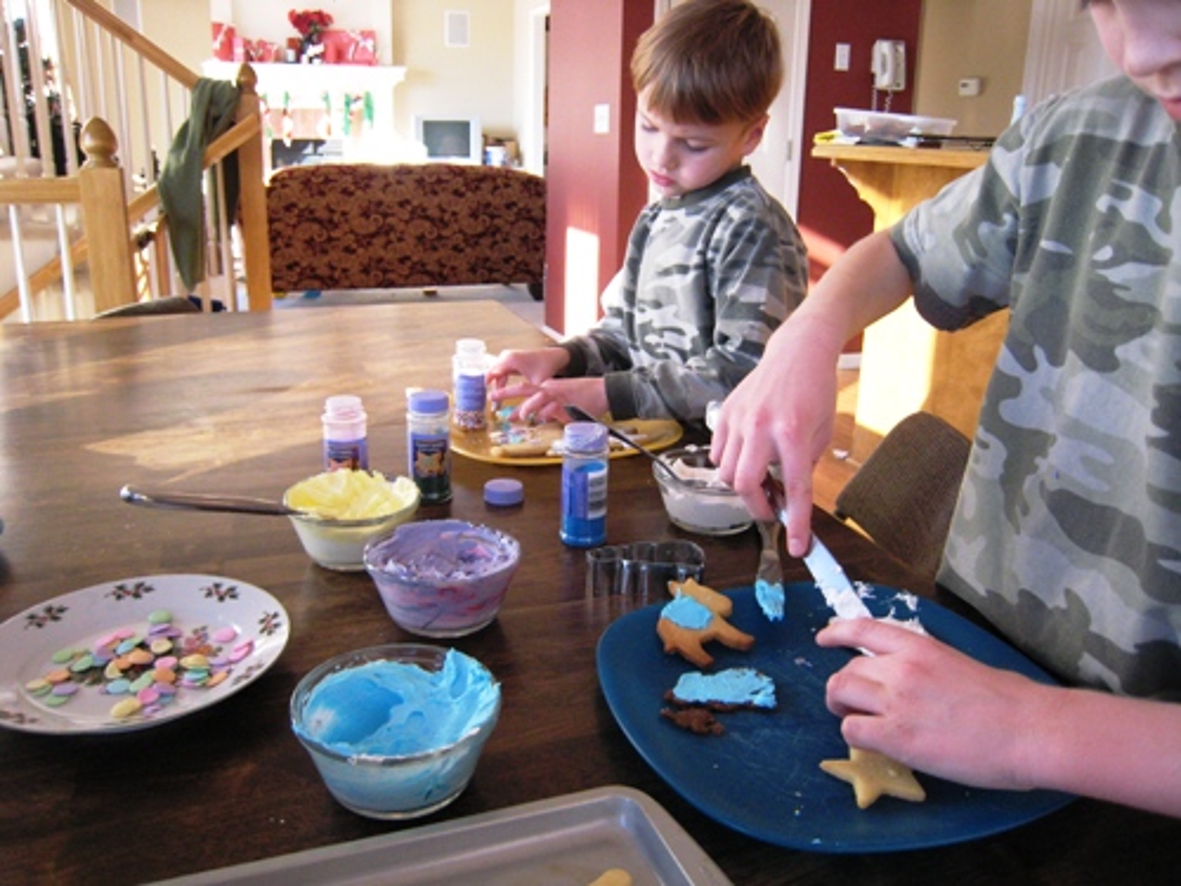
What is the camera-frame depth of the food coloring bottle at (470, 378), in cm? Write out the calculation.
Edge pixels: (470, 338), (470, 430)
Real size across the view ≈ 12.4 cm
Size in pixels = 430 - 338 = 92 px
Focal length ≈ 990 px
Distance = focal length × real size / size in pixels = 990 × 12.4 / 92 = 133.4 cm
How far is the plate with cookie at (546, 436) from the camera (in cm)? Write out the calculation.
Edge pixels: (449, 447), (681, 438)
Real size across the view ≈ 30.4 cm
Size in pixels = √((681 - 449)² + (447 - 438)²) = 232 px
Distance = focal length × real size / size in pixels = 990 × 30.4 / 232 = 129.7 cm
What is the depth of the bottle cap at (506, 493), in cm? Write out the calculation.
Edge pixels: (482, 493), (524, 493)
Real size across the view ≈ 4.6 cm
Size in pixels = 524 - 482 = 42 px
Distance = focal length × real size / size in pixels = 990 × 4.6 / 42 = 108.4 cm
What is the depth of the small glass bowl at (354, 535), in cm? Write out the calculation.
Edge pixels: (291, 523), (419, 503)
Real size across the view ≈ 12.0 cm
Size in pixels = √((419 - 291)² + (523 - 503)²) = 130 px
Distance = focal length × real size / size in pixels = 990 × 12.0 / 130 = 91.4 cm
